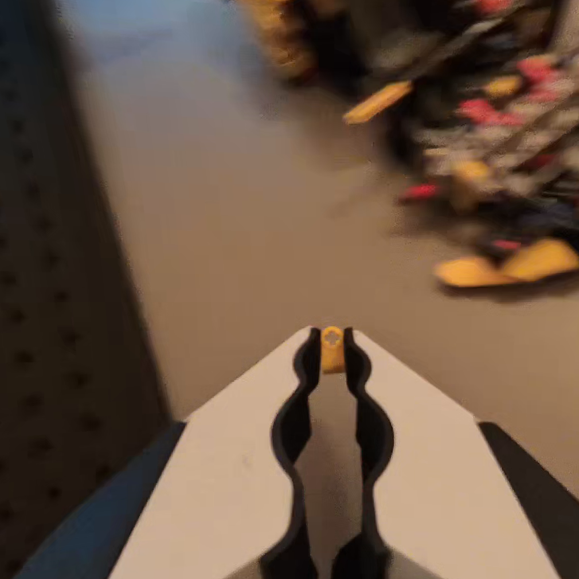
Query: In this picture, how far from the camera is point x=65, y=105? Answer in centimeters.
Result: Point x=65, y=105 sits about 29.3cm away.
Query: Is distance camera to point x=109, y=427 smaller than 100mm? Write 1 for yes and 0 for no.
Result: 0
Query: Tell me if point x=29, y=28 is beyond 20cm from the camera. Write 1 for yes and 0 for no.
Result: 1
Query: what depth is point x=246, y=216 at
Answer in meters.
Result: Looks like 0.245m.
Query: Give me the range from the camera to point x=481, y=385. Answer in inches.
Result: Looks like 7.0in.
